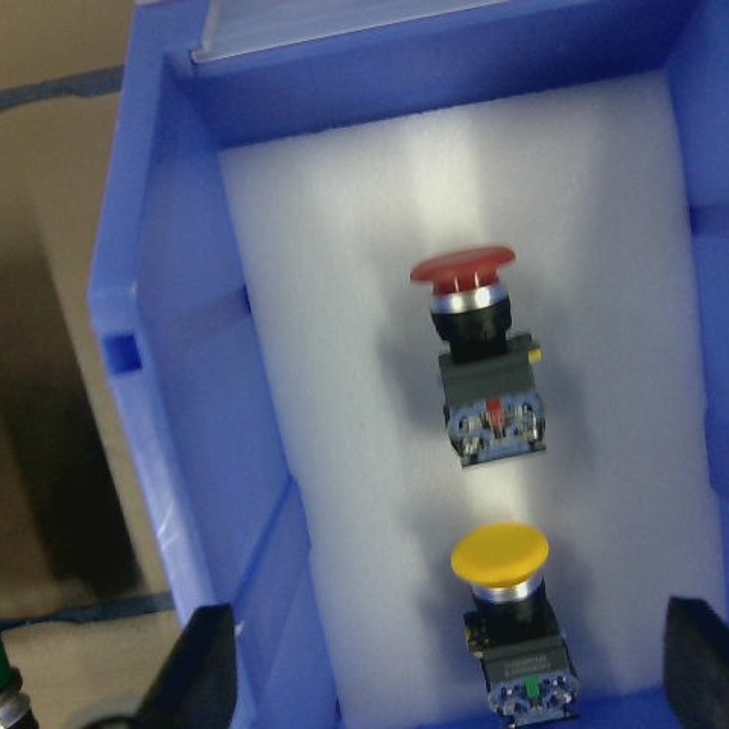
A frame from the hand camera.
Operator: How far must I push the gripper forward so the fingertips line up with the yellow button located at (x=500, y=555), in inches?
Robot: 4.6 inches.
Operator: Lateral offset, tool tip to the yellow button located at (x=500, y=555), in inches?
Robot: Right 1.2 inches.
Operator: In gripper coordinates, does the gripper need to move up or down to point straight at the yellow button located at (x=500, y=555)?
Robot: Down.
